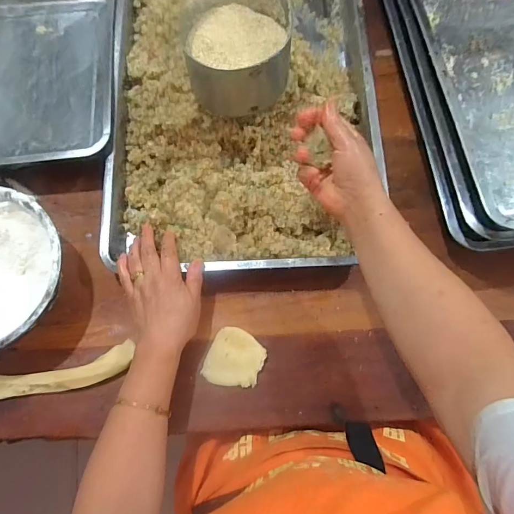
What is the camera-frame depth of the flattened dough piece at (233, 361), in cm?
51.5
